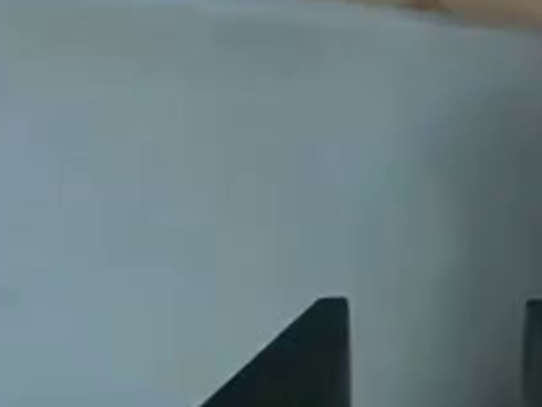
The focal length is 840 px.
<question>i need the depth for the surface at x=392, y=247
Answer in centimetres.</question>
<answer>15.7 centimetres</answer>
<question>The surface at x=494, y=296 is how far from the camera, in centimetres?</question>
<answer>15.6 centimetres</answer>
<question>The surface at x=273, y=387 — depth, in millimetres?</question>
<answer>79 millimetres</answer>
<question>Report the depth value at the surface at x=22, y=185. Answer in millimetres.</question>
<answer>142 millimetres</answer>
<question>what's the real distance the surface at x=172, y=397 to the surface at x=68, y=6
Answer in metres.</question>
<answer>0.069 metres</answer>
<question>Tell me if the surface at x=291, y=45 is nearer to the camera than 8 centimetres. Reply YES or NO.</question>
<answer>NO</answer>
